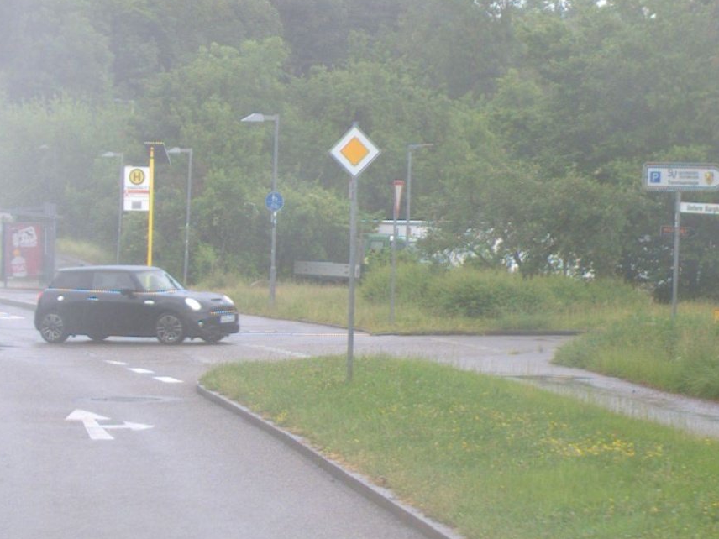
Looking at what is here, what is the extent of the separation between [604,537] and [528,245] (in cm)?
4478

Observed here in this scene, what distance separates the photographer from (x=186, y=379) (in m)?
39.5

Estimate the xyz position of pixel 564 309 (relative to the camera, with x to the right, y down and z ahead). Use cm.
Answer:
(409, 79, 5746)

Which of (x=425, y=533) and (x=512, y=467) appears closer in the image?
(x=425, y=533)

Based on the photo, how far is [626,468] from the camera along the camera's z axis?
19.9 metres

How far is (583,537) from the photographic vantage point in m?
15.8

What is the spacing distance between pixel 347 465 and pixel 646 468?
14.8 ft

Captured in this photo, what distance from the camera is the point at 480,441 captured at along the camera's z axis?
23.7m

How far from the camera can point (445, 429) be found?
2528 centimetres

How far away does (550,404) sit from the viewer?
27274mm

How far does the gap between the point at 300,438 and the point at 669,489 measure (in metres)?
10.1

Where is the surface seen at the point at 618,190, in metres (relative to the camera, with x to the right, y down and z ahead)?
(5.40, -1.65, 60.38)

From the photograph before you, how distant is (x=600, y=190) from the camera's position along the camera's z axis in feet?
197

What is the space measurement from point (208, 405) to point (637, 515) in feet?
54.9

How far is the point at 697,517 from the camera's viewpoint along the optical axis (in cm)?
1627

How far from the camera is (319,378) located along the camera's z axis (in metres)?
34.3

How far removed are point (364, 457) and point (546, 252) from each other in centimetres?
3619

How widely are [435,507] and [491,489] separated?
44 cm

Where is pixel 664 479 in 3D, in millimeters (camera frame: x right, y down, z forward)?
(2019, 1379, 19083)
